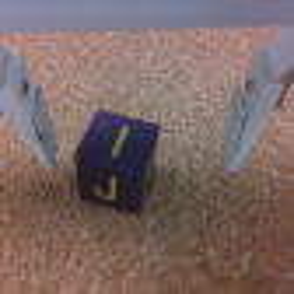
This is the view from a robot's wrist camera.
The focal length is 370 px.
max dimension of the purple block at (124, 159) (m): 0.044
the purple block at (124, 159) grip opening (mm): 31
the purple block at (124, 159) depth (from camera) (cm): 16.2
